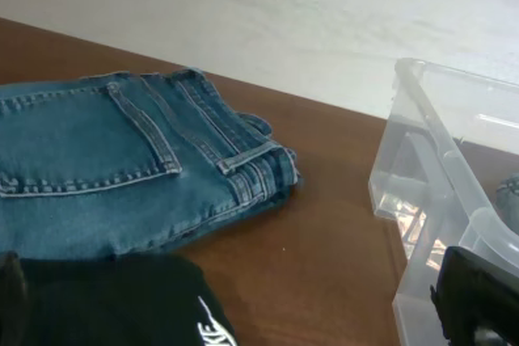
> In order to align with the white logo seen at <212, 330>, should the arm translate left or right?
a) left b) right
a)
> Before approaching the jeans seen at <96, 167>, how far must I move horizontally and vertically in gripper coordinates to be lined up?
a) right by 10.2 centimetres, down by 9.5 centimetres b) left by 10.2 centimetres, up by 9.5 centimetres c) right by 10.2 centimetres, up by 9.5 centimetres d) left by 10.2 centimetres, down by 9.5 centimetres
d)
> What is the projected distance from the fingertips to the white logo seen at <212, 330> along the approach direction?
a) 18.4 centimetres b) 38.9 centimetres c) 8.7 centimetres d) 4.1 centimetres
c)
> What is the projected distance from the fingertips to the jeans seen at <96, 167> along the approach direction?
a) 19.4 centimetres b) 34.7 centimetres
a)
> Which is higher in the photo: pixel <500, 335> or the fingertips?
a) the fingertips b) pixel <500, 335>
a)
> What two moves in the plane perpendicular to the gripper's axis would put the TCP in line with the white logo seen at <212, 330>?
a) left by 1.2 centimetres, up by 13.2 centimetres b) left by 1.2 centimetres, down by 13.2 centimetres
b)
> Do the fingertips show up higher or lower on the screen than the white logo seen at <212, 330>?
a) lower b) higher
b)
